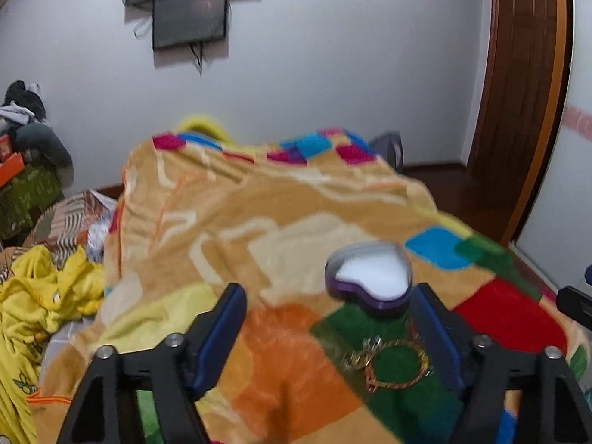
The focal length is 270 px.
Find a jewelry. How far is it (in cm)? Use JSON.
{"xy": [391, 361], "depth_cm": 22.7}
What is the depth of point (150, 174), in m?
0.546
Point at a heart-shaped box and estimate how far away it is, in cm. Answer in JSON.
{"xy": [369, 279], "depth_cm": 30.2}
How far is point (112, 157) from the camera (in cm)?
113.1
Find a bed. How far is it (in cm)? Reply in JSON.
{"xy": [242, 208], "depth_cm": 42.2}
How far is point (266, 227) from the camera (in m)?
0.402
